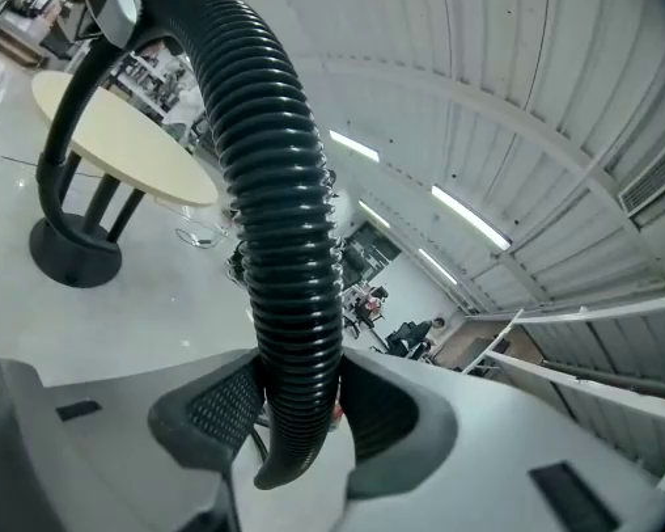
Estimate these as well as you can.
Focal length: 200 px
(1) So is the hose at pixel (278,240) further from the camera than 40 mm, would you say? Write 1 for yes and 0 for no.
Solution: 1
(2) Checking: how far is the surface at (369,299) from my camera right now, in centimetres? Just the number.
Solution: 440.2
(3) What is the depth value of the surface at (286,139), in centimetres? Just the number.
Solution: 6.4
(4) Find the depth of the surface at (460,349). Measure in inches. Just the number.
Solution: 158.1
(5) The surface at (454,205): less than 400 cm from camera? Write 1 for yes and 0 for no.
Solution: 1
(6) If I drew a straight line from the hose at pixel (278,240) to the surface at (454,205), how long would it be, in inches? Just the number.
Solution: 112.4
